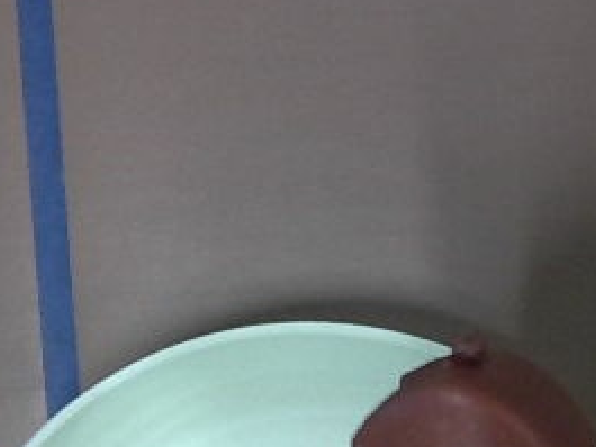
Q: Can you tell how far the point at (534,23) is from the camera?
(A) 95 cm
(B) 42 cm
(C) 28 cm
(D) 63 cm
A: C
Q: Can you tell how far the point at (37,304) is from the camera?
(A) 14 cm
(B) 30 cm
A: B
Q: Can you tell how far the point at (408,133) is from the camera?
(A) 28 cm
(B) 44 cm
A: A
